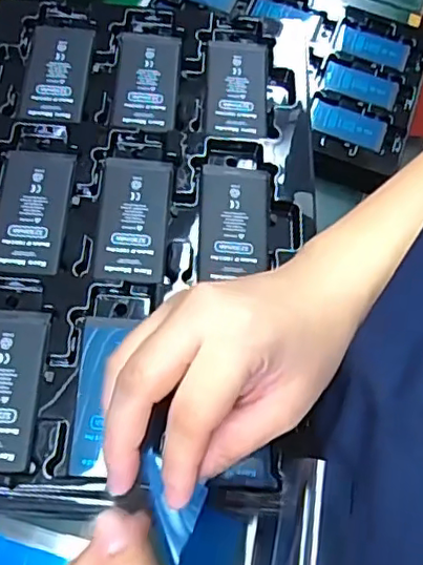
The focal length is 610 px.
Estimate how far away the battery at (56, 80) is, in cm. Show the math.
Edge pixels: (65, 27), (48, 120)
Physical span ≈ 6.6 cm
Apparent span = sqrt((65 - 48)^2 + (120 - 27)^2) = 95 px
Distance from the camera = focal length * physical span / apparent span = 610 * 6.6 / 95 = 42.4 cm
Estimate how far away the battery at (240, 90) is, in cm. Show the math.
Edge pixels: (237, 42), (235, 138)
Physical span ≈ 6.8 cm
Apparent span = sqrt((237 - 235)^2 + (138 - 42)^2) = 96 px
Distance from the camera = focal length * physical span / apparent span = 610 * 6.8 / 96 = 43.2 cm
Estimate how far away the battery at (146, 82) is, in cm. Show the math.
Edge pixels: (153, 34), (142, 129)
Physical span ≈ 6.7 cm
Apparent span = sqrt((153 - 142)^2 + (129 - 34)^2) = 96 px
Distance from the camera = focal length * physical span / apparent span = 610 * 6.7 / 96 = 42.6 cm
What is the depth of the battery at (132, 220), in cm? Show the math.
Edge pixels: (138, 159), (126, 281)
Physical span ≈ 7.6 cm
Apparent span = sqrt((138 - 126)^2 + (281 - 159)^2) = 123 px
Distance from the camera = focal length * physical span / apparent span = 610 * 7.6 / 123 = 37.7 cm
